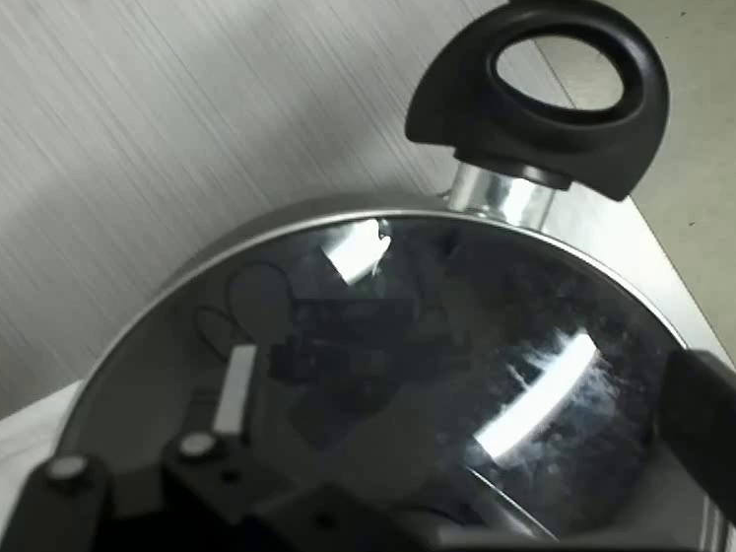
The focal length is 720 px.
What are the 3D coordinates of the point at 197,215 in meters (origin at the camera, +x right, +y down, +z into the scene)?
(-0.083, -0.029, 0.346)

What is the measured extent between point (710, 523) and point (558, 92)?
19.8 centimetres

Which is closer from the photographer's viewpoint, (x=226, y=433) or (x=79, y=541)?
(x=79, y=541)

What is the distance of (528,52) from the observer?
1.135 feet

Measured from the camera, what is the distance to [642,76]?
0.237 meters

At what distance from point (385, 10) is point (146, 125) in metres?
0.125

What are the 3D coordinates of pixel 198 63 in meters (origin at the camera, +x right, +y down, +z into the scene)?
(-0.079, -0.099, 0.335)

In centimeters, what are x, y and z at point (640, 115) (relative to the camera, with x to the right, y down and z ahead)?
(8.7, -5.1, 23.7)

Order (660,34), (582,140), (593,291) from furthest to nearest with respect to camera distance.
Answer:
(660,34) > (593,291) > (582,140)

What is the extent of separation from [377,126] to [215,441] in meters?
0.259

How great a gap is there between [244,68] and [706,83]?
1242 millimetres

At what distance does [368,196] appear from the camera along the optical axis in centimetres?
35.6

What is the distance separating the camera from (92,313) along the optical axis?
34.8 centimetres

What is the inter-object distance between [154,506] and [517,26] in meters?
0.182

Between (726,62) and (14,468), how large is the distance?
54.28 inches

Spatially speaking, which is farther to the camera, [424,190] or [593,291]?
[424,190]

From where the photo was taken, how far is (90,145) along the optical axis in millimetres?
335

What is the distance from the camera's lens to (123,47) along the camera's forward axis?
329mm

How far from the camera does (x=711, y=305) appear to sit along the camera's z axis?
143.5 centimetres

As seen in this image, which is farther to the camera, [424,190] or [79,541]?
[424,190]

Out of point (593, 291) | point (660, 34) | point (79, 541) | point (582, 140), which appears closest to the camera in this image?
point (79, 541)

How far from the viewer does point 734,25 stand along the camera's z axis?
1.338 metres

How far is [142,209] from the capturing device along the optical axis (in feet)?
1.124
